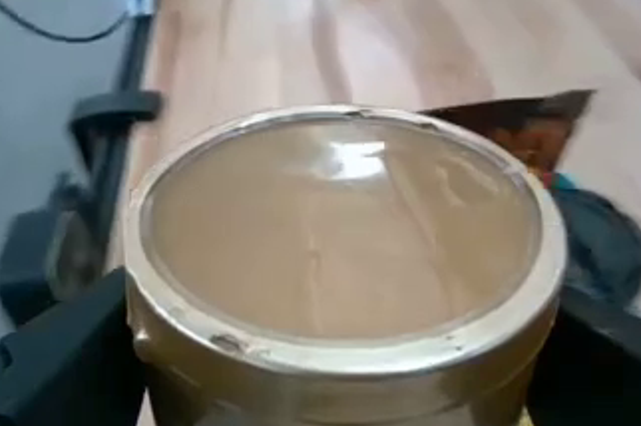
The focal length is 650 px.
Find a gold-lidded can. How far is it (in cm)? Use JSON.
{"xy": [345, 233], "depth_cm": 8.9}
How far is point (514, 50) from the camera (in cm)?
44.1
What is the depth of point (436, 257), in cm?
8.4
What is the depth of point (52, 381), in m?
0.067
